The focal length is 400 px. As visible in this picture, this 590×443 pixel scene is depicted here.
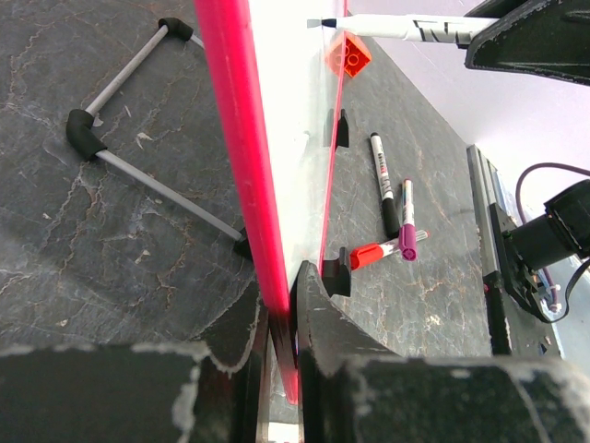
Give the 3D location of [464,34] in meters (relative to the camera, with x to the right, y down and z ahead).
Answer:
(0.070, -0.077, 0.166)

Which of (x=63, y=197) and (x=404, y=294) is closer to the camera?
(x=63, y=197)

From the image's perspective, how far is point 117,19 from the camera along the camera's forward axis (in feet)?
0.826

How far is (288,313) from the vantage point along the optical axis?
0.102 meters

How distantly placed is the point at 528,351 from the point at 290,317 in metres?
0.426

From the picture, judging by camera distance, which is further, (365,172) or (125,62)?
(365,172)

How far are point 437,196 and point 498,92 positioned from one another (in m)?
0.367

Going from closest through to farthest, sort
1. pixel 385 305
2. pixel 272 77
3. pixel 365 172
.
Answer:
1. pixel 272 77
2. pixel 385 305
3. pixel 365 172

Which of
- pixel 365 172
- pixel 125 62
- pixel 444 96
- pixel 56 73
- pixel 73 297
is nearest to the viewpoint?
pixel 73 297

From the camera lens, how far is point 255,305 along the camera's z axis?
0.099 meters

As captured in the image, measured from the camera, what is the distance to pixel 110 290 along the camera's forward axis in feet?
0.532

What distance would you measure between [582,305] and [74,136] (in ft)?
2.592

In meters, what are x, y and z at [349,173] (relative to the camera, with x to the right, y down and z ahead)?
(0.049, -0.044, 0.361)

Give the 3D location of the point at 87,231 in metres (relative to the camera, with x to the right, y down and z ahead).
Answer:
(-0.089, 0.004, 0.168)

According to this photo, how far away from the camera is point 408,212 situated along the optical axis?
0.365m

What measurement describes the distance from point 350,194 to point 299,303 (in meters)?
0.248

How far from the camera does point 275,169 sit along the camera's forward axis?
0.243 feet

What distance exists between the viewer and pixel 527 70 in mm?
172

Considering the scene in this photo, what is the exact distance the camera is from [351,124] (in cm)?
42.5

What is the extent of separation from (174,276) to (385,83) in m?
0.509

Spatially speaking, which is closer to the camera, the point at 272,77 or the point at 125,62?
the point at 272,77

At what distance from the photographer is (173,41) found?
0.281 m
